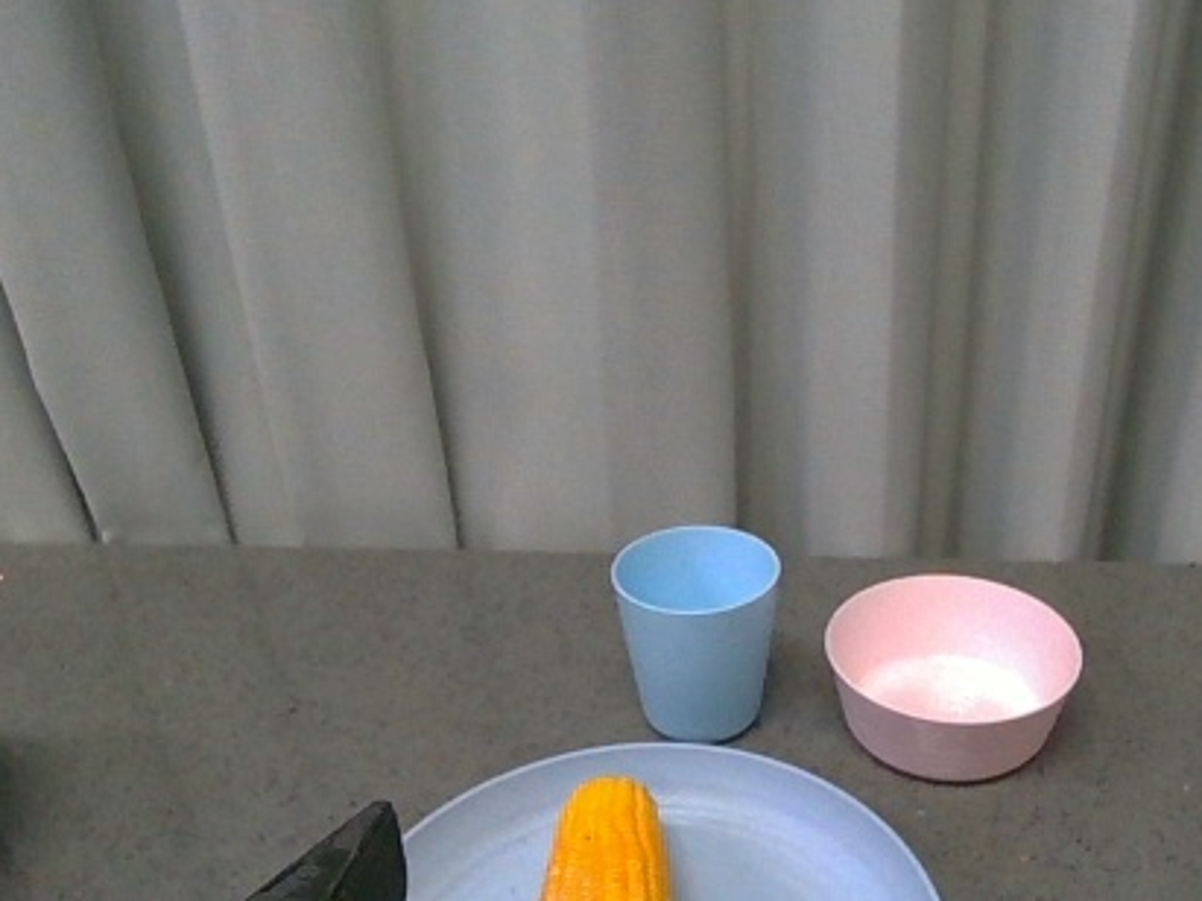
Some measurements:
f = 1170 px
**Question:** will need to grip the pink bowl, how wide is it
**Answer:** approximately 0.112 m

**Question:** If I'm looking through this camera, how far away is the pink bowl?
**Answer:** approximately 0.593 m

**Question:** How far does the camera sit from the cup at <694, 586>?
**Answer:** approximately 0.569 m

